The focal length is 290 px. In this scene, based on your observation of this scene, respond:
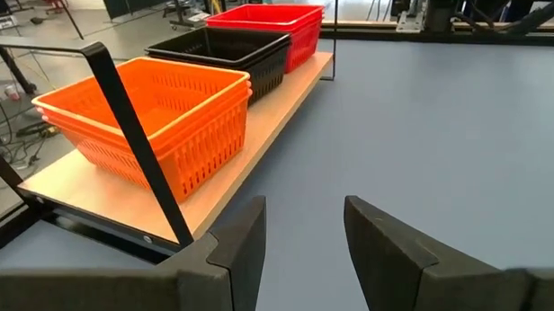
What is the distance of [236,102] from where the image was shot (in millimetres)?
246

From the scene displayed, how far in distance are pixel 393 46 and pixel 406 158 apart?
40.1cm

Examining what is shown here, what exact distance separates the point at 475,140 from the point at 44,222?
481 millimetres

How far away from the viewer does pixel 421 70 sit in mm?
517

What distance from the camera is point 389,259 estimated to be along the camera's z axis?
0.230 ft

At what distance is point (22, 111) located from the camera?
8.407 feet

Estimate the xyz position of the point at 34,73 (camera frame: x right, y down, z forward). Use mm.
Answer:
(-2570, -872, 3110)

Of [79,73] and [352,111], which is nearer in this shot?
[352,111]

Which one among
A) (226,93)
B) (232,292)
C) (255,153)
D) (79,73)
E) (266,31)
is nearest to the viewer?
(232,292)

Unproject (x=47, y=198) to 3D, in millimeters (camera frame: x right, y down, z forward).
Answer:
(-208, 39, 263)

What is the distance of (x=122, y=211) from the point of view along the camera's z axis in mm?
239

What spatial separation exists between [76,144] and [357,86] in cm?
40.1

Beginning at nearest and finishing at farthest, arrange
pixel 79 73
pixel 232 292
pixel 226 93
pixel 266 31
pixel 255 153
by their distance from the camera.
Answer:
pixel 232 292 → pixel 226 93 → pixel 255 153 → pixel 266 31 → pixel 79 73

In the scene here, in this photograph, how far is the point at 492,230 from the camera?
9.36 inches

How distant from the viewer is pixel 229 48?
1.422ft

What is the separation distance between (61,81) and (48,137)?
980 mm

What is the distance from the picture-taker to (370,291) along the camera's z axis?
0.082 metres

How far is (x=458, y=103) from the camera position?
1.353 feet

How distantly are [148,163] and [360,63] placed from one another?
50.6 centimetres

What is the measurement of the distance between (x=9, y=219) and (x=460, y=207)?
42.3 centimetres

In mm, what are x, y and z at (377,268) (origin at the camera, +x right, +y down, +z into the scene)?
(27, 30, 77)

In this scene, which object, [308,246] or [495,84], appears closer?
[308,246]

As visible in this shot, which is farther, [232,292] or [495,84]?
[495,84]
